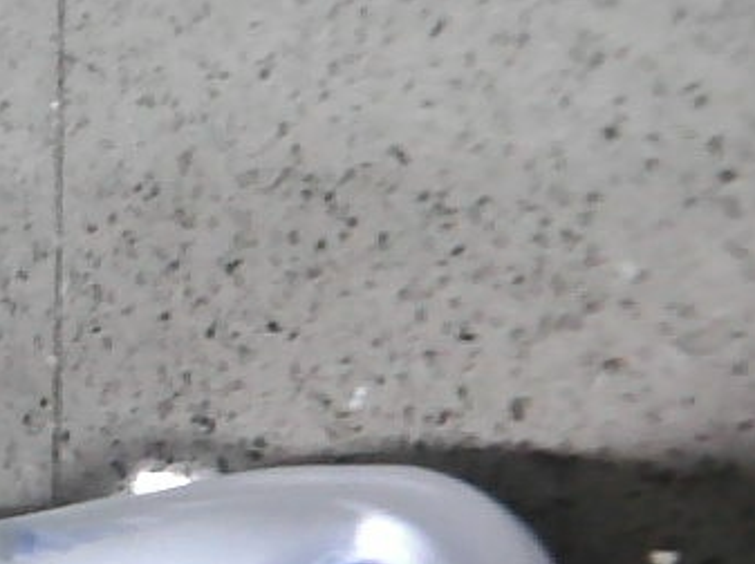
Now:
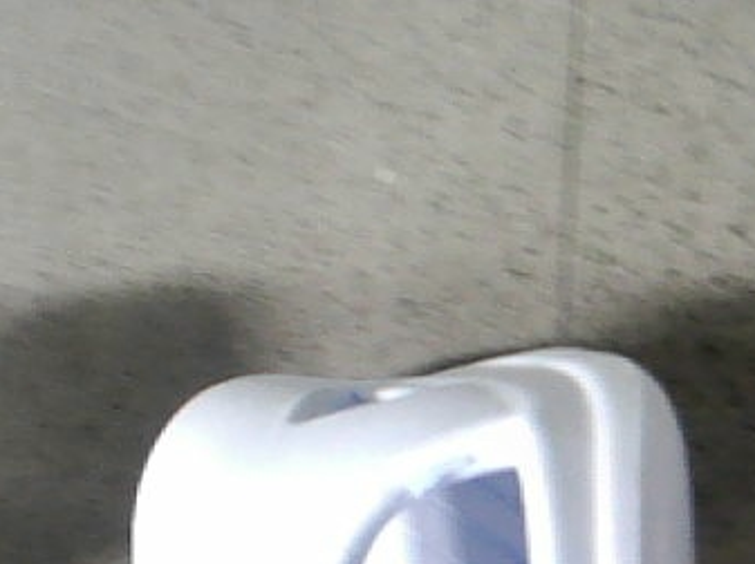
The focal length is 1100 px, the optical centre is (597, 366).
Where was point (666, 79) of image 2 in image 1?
[141, 56]
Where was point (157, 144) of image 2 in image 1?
out of view
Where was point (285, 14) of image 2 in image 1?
out of view
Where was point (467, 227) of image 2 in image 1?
out of view
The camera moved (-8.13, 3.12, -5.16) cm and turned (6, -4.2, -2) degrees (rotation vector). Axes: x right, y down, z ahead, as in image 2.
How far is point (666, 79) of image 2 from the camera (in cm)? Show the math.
Match in image 1: (141, 56)
Lens distortion: small
Without the rotation = (141, 56) rotated by (-6, 4.2, 2) degrees = (251, 170)
Shift in x = 251 - 666 = -415 px
Pixels from centre = 251 - 597 = -346 px
Depth = (focal length * move right - pixels from centre * move ahead) / shift = (1100 * (-8.13) - (-346) * (-5.16)) / (-415) = (-8943 - 1785.36) / (-415) = -10728.36 / (-415) = 25.9 cm
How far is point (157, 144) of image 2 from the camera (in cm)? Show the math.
Match in image 1: out of view, so can't triangulate
Estimated depth: about 38.2 cm
